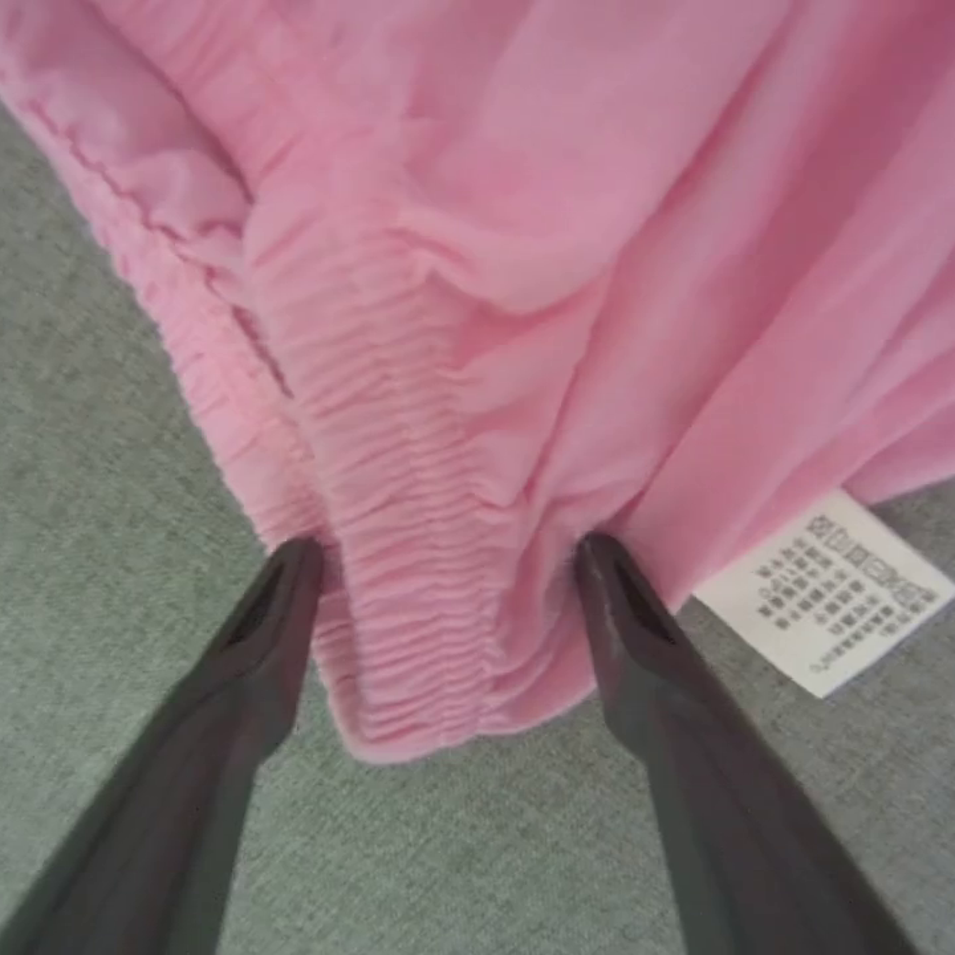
What's the distance between the label seen at (828, 594) and the garment seen at (633, 267) in centimetres? No need to be exact.
Answer:
6 cm
Could you tell me whether the label would fit into a gap 6.6 cm wide?
Answer:
yes
